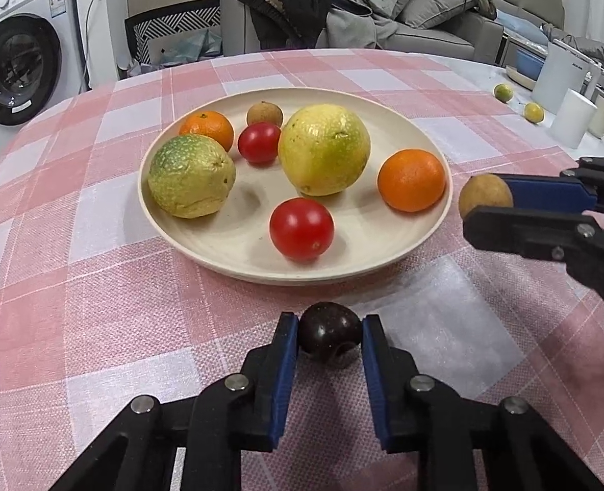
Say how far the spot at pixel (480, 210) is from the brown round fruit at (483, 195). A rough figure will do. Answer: About 9 millimeters
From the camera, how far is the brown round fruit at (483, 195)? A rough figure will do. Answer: About 111 millimeters
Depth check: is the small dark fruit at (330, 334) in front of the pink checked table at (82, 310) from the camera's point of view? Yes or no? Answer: Yes
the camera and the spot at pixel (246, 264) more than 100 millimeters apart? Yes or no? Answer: Yes
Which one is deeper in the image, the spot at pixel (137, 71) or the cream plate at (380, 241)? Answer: The spot at pixel (137, 71)
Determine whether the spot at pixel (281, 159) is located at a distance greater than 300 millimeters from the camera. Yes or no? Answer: No
